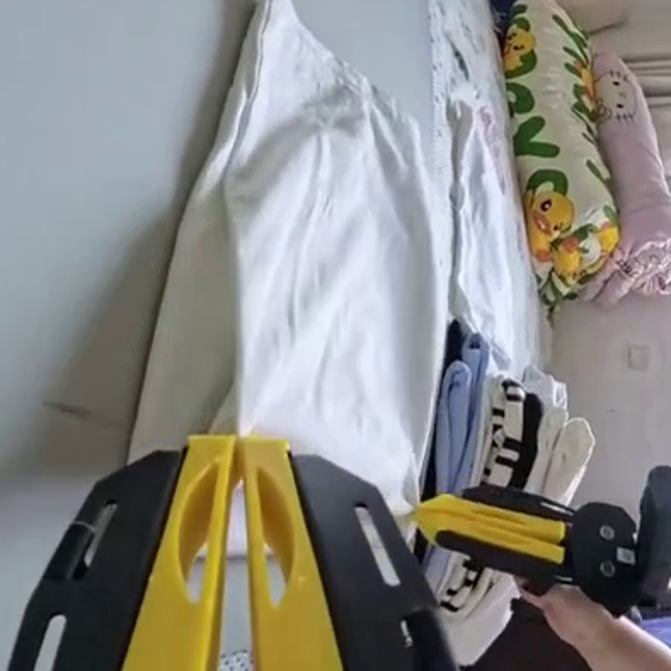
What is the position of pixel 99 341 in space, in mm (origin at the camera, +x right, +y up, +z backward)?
(-105, 0, -197)

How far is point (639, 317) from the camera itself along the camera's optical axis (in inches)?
74.17

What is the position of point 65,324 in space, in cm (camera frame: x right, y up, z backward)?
(-11.4, 0.8, -18.3)

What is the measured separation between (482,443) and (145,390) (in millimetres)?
520

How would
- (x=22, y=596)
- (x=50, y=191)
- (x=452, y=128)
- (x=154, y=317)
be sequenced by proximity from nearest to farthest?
(x=22, y=596), (x=50, y=191), (x=154, y=317), (x=452, y=128)

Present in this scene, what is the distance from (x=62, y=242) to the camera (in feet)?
0.61

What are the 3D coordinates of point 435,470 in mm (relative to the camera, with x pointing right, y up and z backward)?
(131, -167, -592)

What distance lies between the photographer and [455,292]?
710 millimetres

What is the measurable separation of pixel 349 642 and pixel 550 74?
76.49 inches

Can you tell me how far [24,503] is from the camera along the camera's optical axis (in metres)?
0.15

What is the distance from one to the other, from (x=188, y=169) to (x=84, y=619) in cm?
24.0

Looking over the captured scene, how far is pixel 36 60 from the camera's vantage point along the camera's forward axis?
0.18m

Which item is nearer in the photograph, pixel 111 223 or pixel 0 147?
pixel 0 147

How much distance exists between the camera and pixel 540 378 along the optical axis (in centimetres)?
121.1

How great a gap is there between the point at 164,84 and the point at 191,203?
7.5 cm

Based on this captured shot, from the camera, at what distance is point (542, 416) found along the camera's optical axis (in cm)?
64.8

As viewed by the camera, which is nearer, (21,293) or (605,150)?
(21,293)

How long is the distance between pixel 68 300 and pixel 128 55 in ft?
0.47

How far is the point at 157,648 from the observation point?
5.9 centimetres

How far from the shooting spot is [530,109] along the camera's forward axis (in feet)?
4.96

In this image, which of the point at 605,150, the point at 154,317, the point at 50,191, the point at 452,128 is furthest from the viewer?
the point at 605,150

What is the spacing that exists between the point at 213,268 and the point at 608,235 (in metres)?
1.63
